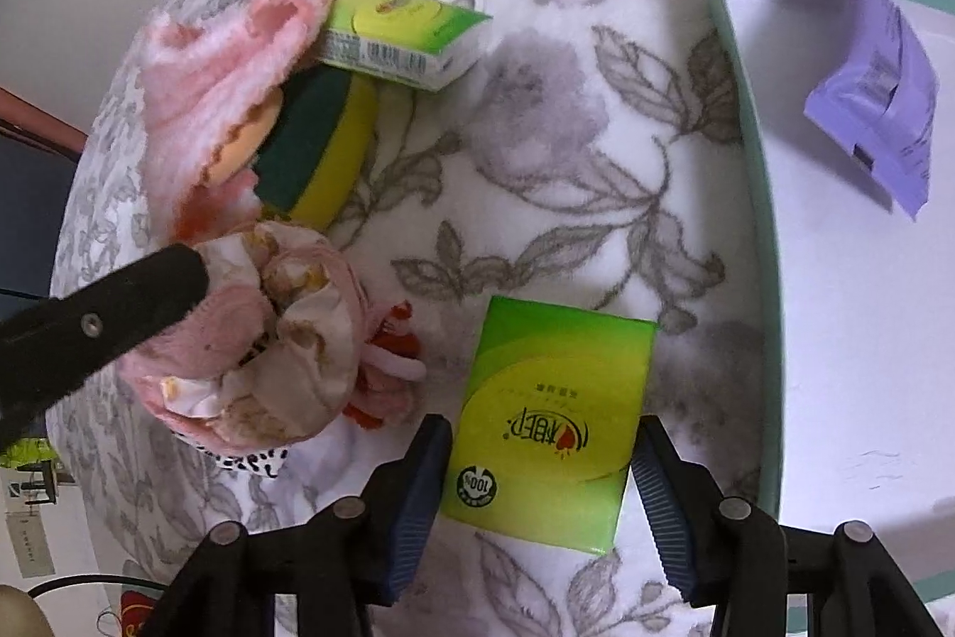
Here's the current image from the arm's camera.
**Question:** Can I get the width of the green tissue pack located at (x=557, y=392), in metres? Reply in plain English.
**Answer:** The true width of the green tissue pack located at (x=557, y=392) is 0.044 metres.

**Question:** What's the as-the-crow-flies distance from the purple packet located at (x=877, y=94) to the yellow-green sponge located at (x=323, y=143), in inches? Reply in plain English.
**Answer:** The straight-line distance between the purple packet located at (x=877, y=94) and the yellow-green sponge located at (x=323, y=143) is 7.1 inches.

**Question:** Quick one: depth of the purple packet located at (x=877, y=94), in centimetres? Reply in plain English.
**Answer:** The z-distance from the camera to the purple packet located at (x=877, y=94) is 8.0 centimetres.

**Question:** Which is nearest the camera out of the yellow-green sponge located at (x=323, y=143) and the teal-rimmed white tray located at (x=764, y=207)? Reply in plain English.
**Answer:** In this photo, of the yellow-green sponge located at (x=323, y=143) and the teal-rimmed white tray located at (x=764, y=207), the one closer to the camera is the teal-rimmed white tray.

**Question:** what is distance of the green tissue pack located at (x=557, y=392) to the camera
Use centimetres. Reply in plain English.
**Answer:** Looking through the camera, the green tissue pack located at (x=557, y=392) is about 10.4 centimetres away.

